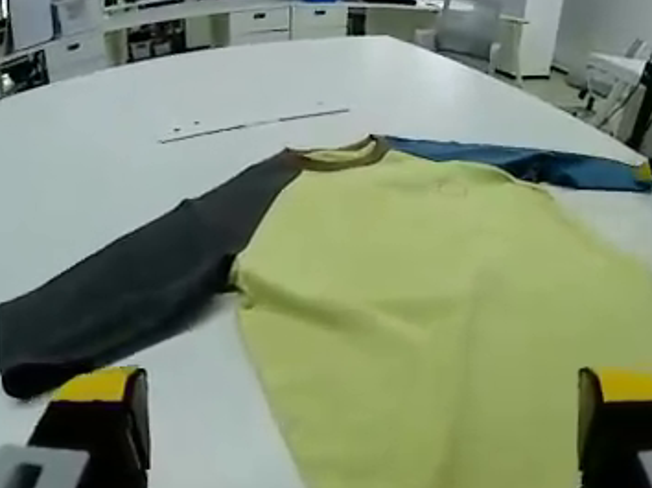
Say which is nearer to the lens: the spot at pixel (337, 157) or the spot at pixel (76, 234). the spot at pixel (76, 234)
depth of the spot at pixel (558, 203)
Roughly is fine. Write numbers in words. fifteen inches
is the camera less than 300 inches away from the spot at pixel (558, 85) yes
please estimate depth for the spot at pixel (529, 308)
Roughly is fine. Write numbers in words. eleven inches
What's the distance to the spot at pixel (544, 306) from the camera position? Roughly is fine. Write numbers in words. eleven inches
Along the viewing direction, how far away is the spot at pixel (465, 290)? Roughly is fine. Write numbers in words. eleven inches
